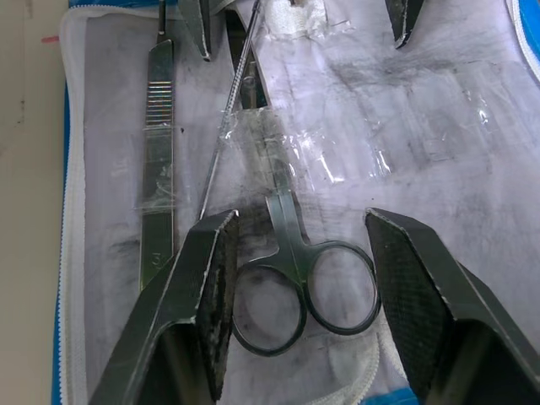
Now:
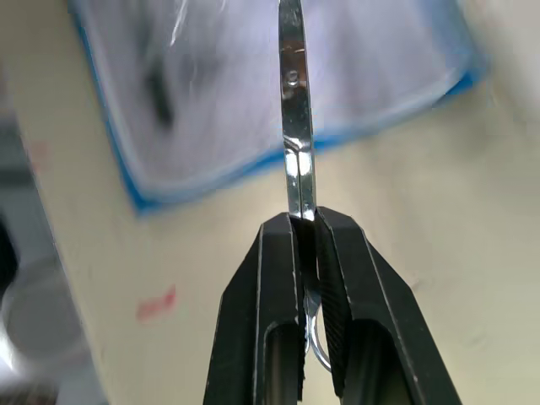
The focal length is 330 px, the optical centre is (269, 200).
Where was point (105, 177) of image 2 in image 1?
out of view
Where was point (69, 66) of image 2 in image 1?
[20, 225]
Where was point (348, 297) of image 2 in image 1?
on the gripper
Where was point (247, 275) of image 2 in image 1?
on the gripper
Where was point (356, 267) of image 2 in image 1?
on the gripper
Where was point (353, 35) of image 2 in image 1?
[467, 243]
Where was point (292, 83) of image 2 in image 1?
moved
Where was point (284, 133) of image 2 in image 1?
moved
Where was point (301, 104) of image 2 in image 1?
moved
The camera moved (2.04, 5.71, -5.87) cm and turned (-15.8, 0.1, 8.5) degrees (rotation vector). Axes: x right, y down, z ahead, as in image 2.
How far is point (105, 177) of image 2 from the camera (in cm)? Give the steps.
Match in image 1: out of view, so can't triangulate
Depth by eye ≈ 15.8 cm
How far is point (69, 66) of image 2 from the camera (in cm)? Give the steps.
Match in image 1: (20, 225)
Lens distortion: small
Without the rotation = (20, 225) rotated by (15.8, -0.1, -8.5) degrees = (18, 171)
Shift in y = 171 − 66 = 105 px
Pixels from centre = 171 − 200 = -29 px
Depth = (focal length × move down − pixels from centre × move ahead) ÷ shift = (330 × 5.71 − (-29) × (-5.87)) ÷ 105 = (1884.3 − 170.23) ÷ 105 = 1714.07 ÷ 105 = 16.3 cm
